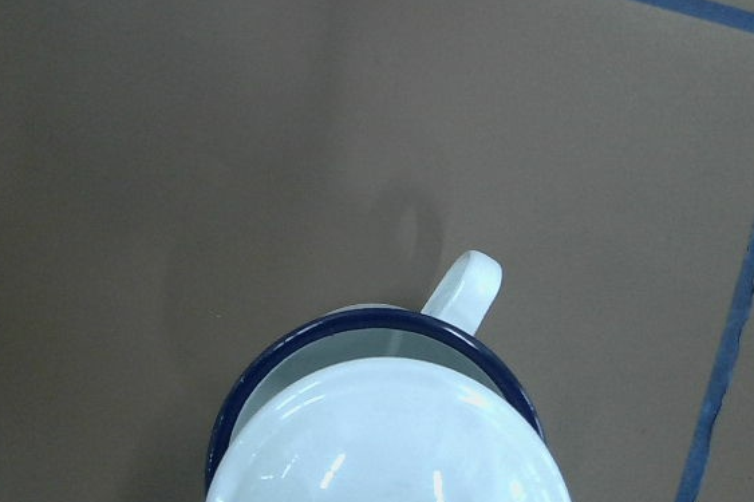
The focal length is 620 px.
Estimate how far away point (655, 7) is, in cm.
29.9
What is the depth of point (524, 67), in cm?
30.1
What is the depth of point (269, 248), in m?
0.30
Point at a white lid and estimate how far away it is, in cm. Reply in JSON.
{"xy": [387, 461], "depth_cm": 15.6}
